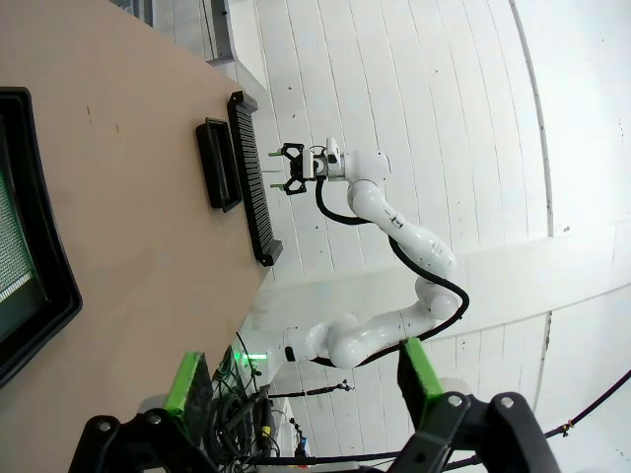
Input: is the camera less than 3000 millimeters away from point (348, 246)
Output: yes
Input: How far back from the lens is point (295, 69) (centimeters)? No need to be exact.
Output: approx. 200 centimeters
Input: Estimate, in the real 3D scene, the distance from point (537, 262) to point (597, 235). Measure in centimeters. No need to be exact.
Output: approx. 58 centimeters
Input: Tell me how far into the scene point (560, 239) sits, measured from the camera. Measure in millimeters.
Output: approx. 2022 millimeters
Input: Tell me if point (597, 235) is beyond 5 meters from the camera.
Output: no
